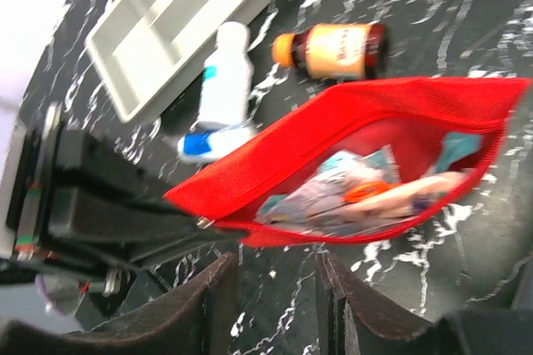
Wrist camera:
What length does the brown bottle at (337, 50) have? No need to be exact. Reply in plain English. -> My estimate is 4 inches.
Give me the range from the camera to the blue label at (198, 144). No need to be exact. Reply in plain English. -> Its depth is about 14 inches.
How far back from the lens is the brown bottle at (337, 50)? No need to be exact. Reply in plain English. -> 12 inches or so.
